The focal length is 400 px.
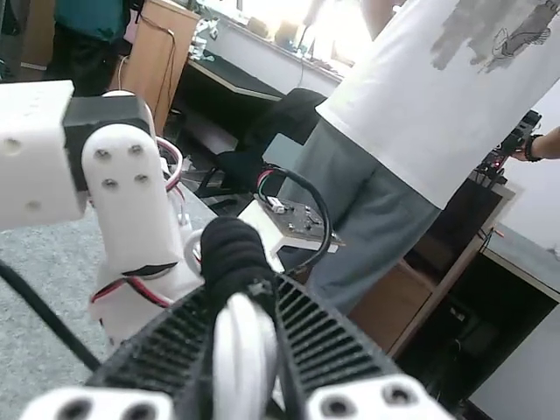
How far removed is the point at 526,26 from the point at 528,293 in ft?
2.84

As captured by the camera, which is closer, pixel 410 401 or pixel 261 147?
pixel 410 401

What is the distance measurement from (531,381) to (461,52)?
3.987 ft

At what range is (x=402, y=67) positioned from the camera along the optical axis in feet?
2.48

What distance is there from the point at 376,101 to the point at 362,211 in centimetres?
23.7

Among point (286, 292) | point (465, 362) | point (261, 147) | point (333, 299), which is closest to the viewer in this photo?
point (286, 292)

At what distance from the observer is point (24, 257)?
1.486 ft

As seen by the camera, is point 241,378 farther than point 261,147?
No

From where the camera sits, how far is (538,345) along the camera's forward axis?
136.0cm

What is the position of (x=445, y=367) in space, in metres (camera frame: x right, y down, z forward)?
(0.583, 0.548, 1.359)

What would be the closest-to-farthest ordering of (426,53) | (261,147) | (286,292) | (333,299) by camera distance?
(286,292) < (426,53) < (333,299) < (261,147)

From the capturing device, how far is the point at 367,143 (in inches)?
31.95

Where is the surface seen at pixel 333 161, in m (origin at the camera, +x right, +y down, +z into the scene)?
(0.128, -0.097, 0.859)

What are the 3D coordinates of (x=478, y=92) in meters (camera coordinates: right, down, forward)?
(0.377, -0.211, 0.738)

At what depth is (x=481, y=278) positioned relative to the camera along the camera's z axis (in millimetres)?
1267

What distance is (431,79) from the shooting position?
2.447 ft

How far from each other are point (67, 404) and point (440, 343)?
1.48 m

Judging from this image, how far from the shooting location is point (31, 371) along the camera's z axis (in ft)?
1.14

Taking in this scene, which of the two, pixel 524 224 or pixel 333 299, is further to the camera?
pixel 524 224

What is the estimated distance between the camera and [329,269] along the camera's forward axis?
3.066 feet

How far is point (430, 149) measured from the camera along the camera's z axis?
30.71 inches

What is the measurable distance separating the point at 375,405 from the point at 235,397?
36 mm
